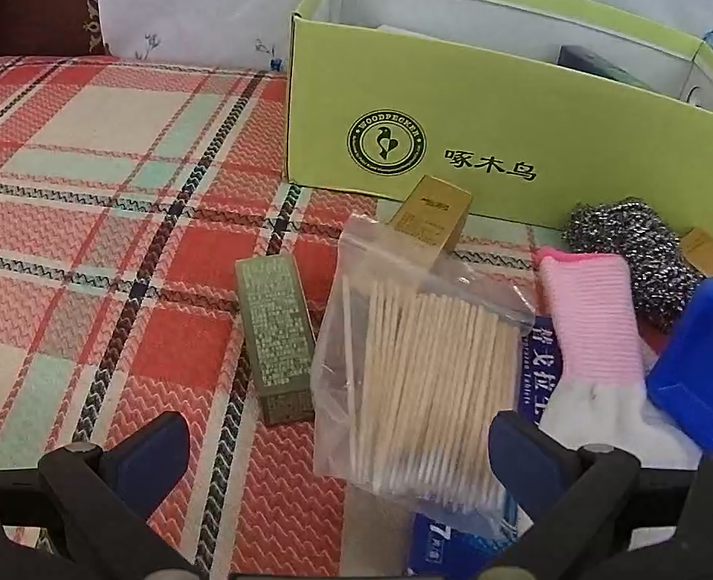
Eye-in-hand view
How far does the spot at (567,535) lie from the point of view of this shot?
About 71 mm
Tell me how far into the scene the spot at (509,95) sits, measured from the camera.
About 232 mm
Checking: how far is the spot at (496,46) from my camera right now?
About 360 mm
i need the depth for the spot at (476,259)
About 262 mm
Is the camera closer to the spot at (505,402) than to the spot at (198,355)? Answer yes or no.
Yes
